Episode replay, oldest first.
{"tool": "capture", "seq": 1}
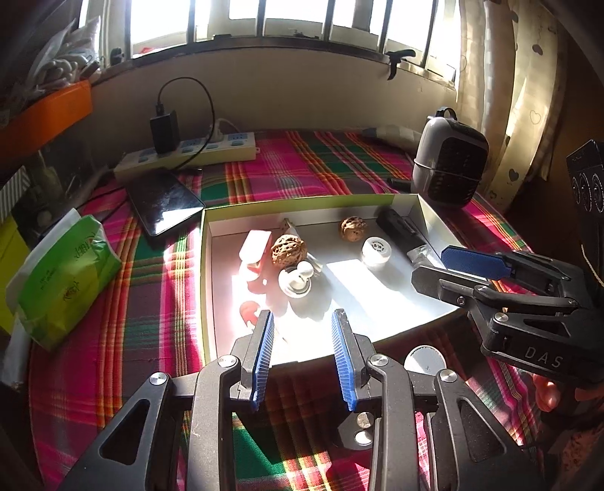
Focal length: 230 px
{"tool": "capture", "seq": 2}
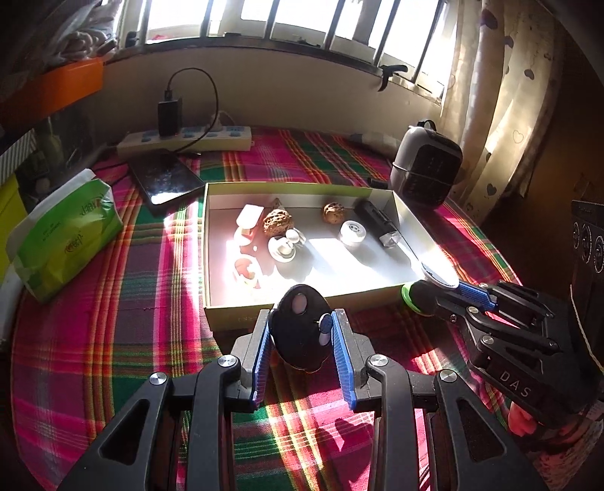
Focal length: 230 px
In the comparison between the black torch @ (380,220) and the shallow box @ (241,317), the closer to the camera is the shallow box.
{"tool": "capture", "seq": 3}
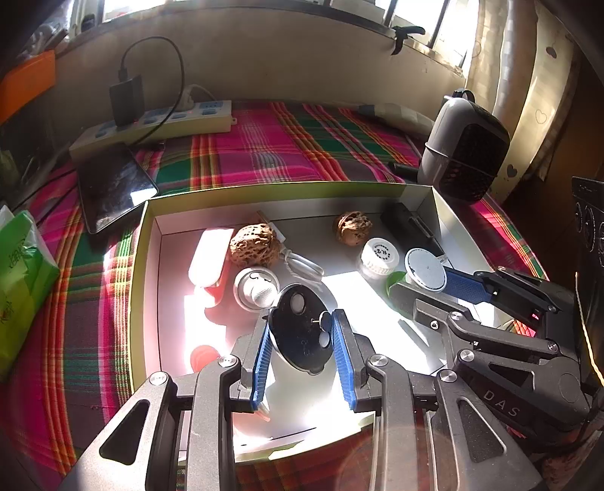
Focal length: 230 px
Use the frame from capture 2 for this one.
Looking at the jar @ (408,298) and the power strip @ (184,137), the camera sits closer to the jar.
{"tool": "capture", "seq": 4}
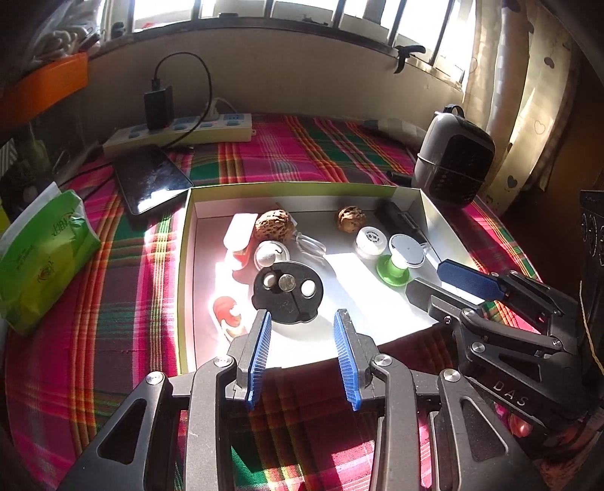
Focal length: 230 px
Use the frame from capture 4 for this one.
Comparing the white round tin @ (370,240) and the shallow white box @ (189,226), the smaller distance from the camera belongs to the shallow white box.
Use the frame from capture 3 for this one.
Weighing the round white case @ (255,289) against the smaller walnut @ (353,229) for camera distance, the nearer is the round white case.
